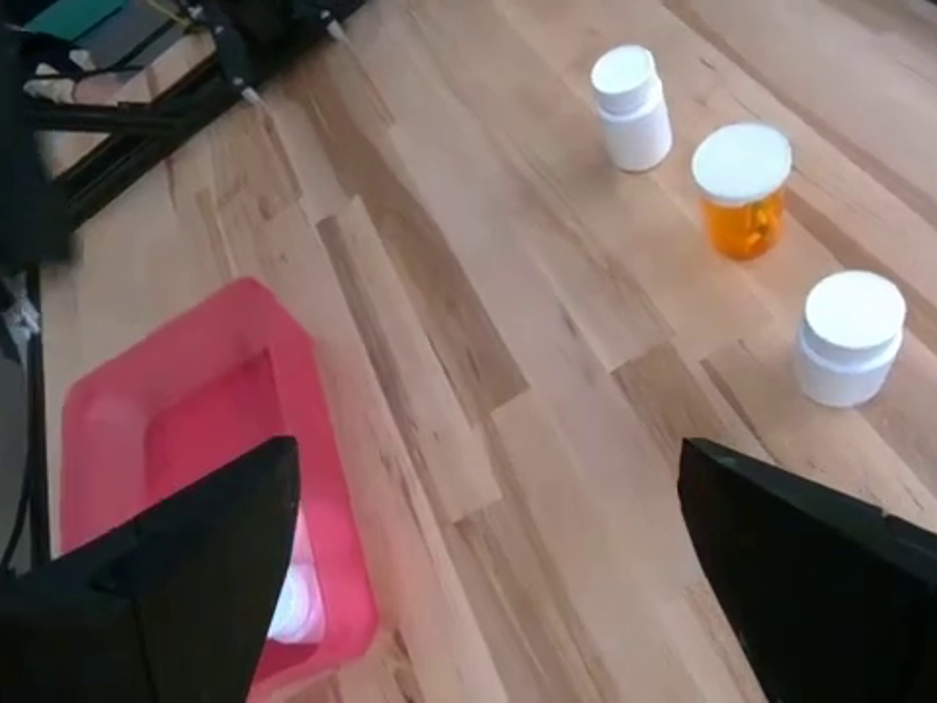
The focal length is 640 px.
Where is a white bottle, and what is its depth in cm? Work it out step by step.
Pixel: (629, 96)
Edge pixels: (618, 47), (645, 169)
Span in the image = √((645 − 618)² + (169 − 47)²) = 125 px
Physical span ≈ 7.6 cm
Depth = focal length × physical span ÷ span in the image = 640 × 7.6 ÷ 125 = 38.9 cm
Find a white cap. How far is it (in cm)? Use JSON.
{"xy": [742, 159], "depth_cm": 31.1}
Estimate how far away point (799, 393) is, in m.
0.320
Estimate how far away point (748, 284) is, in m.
0.353
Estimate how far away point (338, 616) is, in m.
0.337
